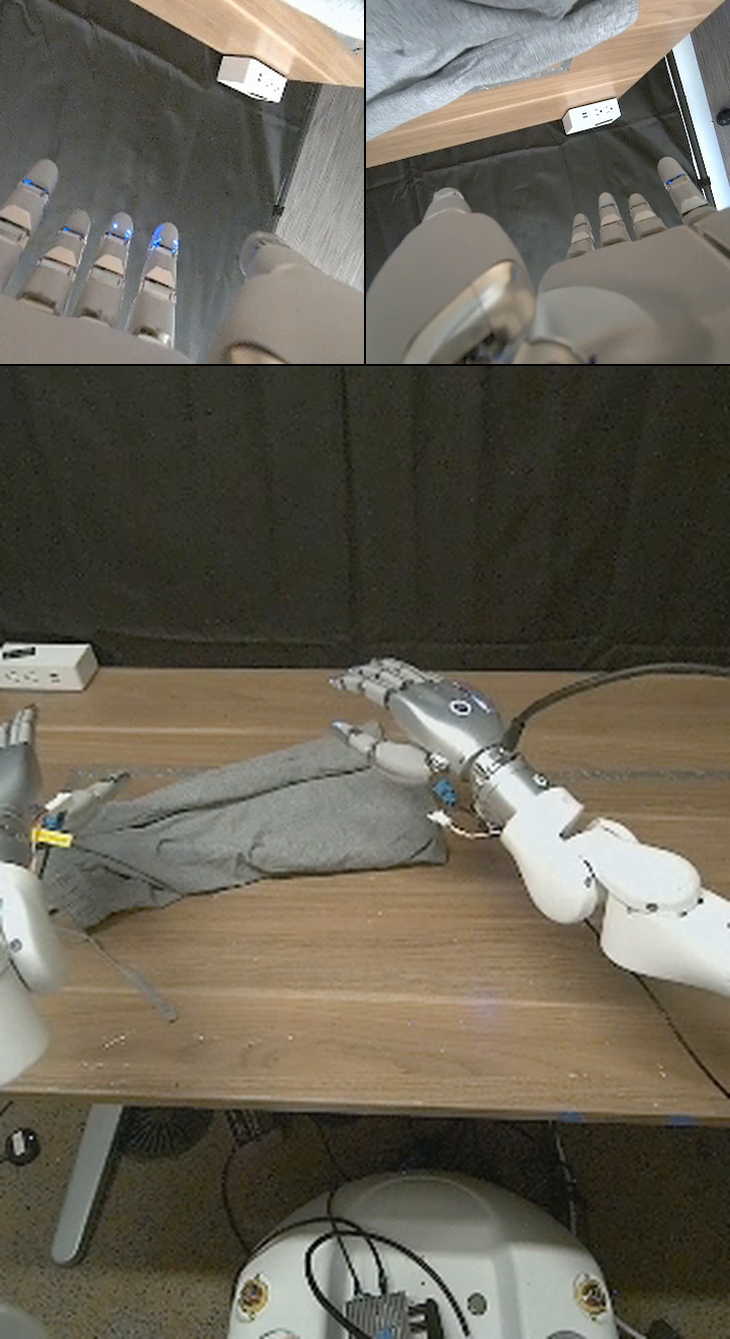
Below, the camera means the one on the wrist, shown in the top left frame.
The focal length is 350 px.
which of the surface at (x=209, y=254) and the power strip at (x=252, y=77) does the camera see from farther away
The surface at (x=209, y=254).
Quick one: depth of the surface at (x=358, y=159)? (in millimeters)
1763 millimeters.
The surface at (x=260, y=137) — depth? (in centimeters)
89.9 centimeters.
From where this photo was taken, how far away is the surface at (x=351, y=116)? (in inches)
70.4 inches.
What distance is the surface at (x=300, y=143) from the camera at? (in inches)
40.7 inches.
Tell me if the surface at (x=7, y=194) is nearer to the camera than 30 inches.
Yes.
